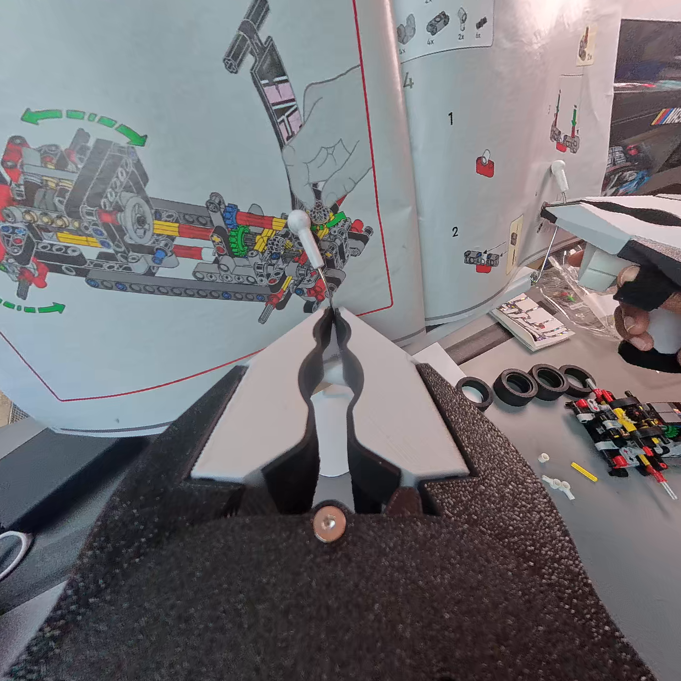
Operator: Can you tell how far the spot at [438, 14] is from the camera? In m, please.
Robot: 0.12 m
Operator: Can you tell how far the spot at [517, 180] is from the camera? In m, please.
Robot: 0.18 m
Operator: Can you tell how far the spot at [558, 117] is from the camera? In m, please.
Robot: 0.22 m
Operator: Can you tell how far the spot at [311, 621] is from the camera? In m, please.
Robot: 0.04 m
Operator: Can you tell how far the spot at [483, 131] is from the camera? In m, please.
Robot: 0.15 m
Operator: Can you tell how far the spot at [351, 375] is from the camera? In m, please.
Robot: 0.11 m
